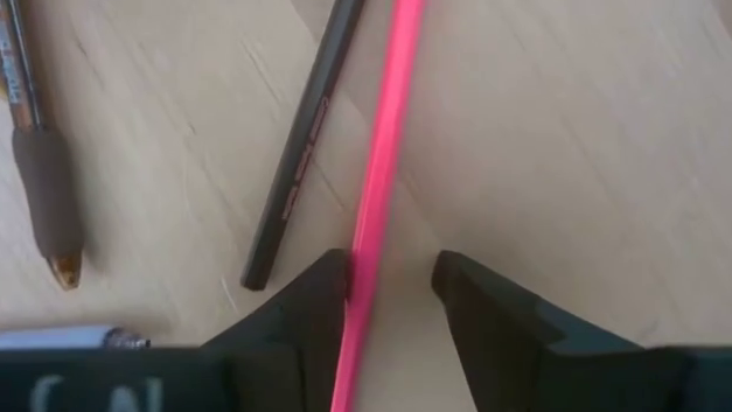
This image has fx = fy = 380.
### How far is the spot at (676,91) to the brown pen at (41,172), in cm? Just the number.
17.1

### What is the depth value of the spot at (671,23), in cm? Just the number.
9.8

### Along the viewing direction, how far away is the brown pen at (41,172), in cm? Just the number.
10.1

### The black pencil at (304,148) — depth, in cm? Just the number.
10.4

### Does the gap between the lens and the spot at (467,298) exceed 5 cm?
Yes

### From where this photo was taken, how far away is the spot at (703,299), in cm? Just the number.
10.4

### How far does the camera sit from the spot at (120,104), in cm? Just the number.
10.8

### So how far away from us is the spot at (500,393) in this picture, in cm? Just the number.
7.5

